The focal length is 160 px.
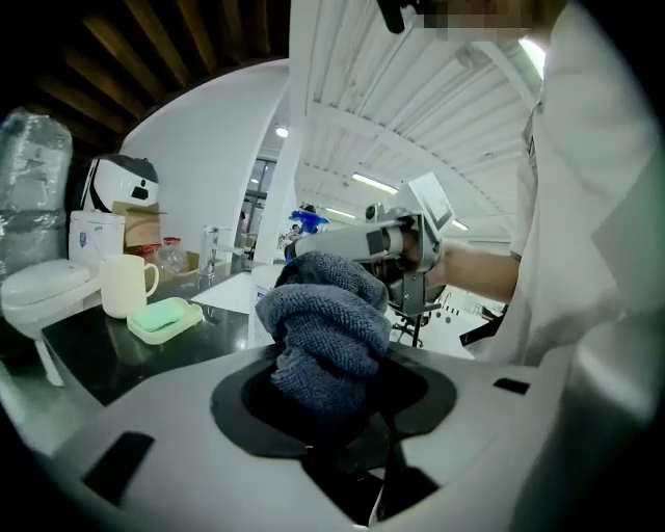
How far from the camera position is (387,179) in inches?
122.38

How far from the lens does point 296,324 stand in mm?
70

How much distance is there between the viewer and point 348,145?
233.8 centimetres

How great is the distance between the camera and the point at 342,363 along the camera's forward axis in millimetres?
63

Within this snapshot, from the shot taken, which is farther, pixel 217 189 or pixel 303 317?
pixel 217 189

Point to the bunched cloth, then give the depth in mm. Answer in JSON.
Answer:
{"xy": [326, 311], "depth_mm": 68}

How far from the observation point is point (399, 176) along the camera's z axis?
2.856 meters

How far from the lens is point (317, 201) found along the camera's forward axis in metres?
4.886

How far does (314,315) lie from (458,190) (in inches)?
147.12

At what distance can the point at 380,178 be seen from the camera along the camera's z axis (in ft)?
10.303

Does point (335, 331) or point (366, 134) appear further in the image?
point (366, 134)

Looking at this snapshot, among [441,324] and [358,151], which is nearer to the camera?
[441,324]

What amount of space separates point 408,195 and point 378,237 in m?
0.061

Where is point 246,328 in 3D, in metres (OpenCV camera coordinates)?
(-0.157, 0.120, 0.255)

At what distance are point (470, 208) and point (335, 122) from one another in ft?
11.279

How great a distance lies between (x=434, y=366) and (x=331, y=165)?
378.8 centimetres

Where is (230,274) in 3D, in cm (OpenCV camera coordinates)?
(-41.3, 4.4, 56.9)

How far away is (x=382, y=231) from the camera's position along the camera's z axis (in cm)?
14.1
